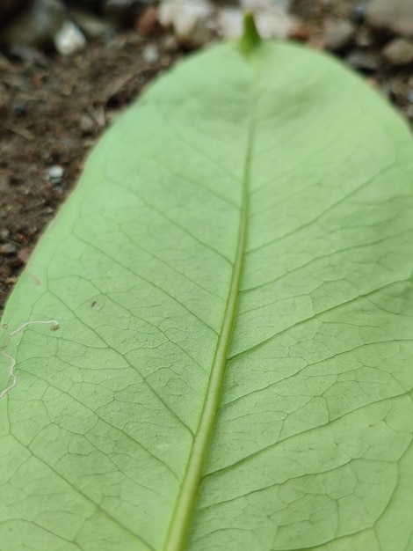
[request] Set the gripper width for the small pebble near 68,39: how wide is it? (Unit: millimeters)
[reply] The small pebble near 68,39: about 9 mm.
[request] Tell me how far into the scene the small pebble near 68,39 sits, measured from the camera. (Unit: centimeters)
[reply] The small pebble near 68,39 sits about 30 cm away.
